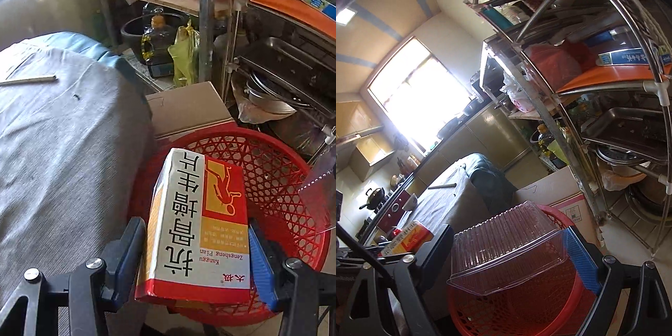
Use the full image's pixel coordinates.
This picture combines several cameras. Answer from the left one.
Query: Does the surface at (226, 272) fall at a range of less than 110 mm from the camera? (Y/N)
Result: Y
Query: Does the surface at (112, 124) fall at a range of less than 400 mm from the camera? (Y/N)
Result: Y
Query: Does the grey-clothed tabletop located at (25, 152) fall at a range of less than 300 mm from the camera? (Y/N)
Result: Y
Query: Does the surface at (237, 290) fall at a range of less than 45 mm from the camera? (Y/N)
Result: N
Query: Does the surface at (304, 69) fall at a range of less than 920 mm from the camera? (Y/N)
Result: Y
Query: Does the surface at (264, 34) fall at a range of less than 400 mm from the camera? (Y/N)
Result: N
